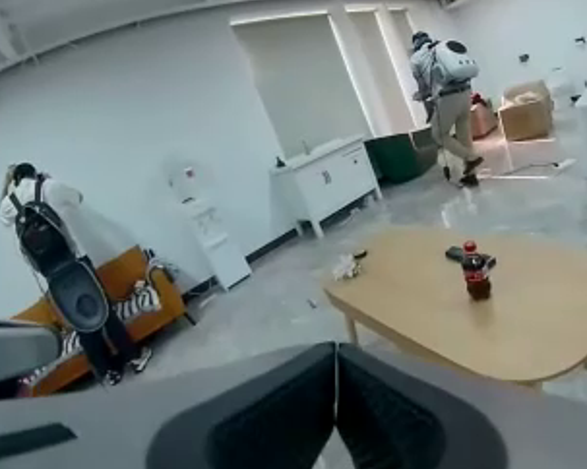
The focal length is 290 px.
I'm trying to figure out if the spot at pixel (x=312, y=334) or the spot at pixel (x=498, y=202) is closer to the camera. Which? Tell me briefly.
Answer:
The spot at pixel (x=312, y=334).
Say whether the spot at pixel (x=247, y=250) is located less than 4.3 metres from the camera that shot this.
Answer:
Yes
Which one is more in the foreground, the spot at pixel (x=427, y=61) or the spot at pixel (x=272, y=45)? Tell me briefly.
Answer:
Should be the spot at pixel (x=427, y=61).
Depth estimate for the spot at pixel (x=518, y=90), please. Tell me briefly.
Answer:
Roughly 2.98 metres.
How much is the distance from the spot at pixel (x=312, y=334) to the spot at pixel (x=440, y=181)? Answer in a sentence.
Answer:
That's roughly 2.34 metres.
depth from camera for the spot at pixel (x=440, y=181)
Tell me briefly.
Answer:
Approximately 2.96 metres.
